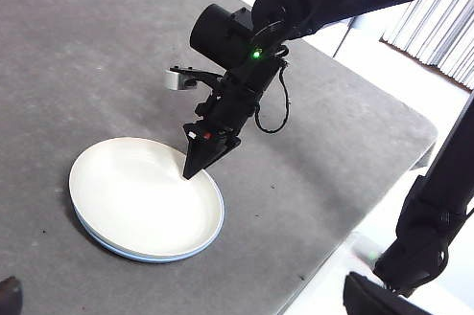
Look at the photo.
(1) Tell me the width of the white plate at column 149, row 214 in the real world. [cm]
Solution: The width across the white plate at column 149, row 214 works out to 20.3 cm.
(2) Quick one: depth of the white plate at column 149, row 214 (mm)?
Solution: The white plate at column 149, row 214 sits 565 mm from the camera.
